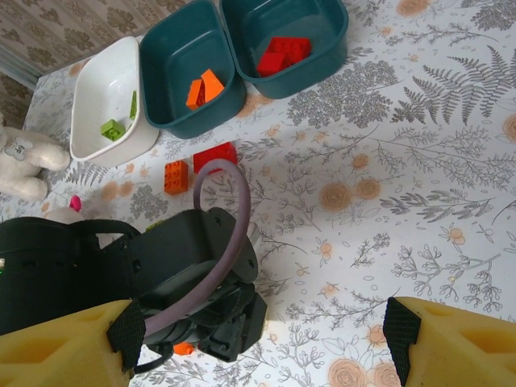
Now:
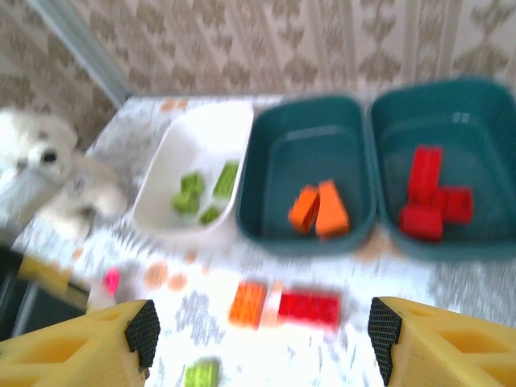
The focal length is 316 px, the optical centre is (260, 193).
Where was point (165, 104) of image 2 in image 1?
[72, 69]
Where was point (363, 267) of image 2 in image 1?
[246, 121]
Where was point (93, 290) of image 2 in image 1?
[61, 210]
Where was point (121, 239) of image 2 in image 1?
[75, 181]
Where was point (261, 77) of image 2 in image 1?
[143, 16]
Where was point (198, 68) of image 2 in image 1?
[87, 27]
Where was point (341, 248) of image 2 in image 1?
[223, 110]
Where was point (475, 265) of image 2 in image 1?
[314, 86]
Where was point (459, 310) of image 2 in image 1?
[307, 118]
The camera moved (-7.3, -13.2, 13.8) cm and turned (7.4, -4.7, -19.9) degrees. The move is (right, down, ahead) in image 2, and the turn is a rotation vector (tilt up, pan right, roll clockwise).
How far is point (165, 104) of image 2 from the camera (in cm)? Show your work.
Match in image 1: (72, 69)
Lens distortion: small
Corrected for the turn = (72, 69) rotated by (-7.4, 4.7, 19.9) degrees = (155, 70)
Parallax in y = 70 - 104 = -34 px
Pixels from centre = 70 - 193 = -123 px
Depth = (focal length * move down - pixels from centre * move ahead) / parallax = (316 * (-13.2) - (-123) * 13.8) / (-34) = (-4171.2 - (-1697.4)) / (-34) = -2473.8 / (-34) = 72.8 cm
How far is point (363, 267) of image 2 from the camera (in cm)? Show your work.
Match in image 1: (246, 121)
Lens distortion: small
Corrected for the turn = (246, 121) rotated by (-7.4, 4.7, 19.9) degrees = (289, 166)
Parallax in y = 166 - 267 = -101 px
Pixels from centre = 166 - 193 = -27 px
Depth = (focal length * move down - pixels from centre * move ahead) / parallax = (316 * (-13.2) - (-27) * 13.8) / (-101) = (-4171.2 - (-372.6)) / (-101) = -3798.6 / (-101) = 37.6 cm
